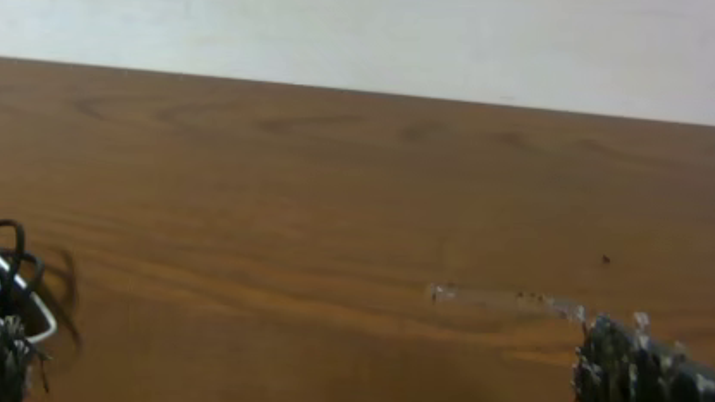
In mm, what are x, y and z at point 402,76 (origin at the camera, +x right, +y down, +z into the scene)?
(45, -128, 582)

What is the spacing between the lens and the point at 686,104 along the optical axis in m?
0.575

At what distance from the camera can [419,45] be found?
0.564 m

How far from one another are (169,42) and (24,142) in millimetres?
196

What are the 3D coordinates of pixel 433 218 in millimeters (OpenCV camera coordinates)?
(54, 12, 417)

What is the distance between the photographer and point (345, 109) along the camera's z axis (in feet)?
1.836

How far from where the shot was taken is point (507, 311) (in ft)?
1.137

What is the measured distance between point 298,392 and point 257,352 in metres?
0.033

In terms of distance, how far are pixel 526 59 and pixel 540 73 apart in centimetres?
2.0

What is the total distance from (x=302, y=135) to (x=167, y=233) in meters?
0.175

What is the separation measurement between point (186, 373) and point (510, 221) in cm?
25.3

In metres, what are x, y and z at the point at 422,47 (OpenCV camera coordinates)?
(0.064, -0.154, 0.564)

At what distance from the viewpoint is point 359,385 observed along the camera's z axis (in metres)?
0.292

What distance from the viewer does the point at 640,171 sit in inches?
19.72

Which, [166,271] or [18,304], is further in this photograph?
[166,271]

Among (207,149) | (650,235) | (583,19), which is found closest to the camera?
(650,235)

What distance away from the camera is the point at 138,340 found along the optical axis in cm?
29.8

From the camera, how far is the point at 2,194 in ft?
1.286

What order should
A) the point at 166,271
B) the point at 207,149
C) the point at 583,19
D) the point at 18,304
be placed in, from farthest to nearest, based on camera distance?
1. the point at 583,19
2. the point at 207,149
3. the point at 166,271
4. the point at 18,304

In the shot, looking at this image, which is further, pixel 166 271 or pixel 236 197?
pixel 236 197

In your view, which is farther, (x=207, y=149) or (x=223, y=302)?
(x=207, y=149)

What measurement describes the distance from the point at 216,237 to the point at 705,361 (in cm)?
29.3

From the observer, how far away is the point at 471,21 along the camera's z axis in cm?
54.8
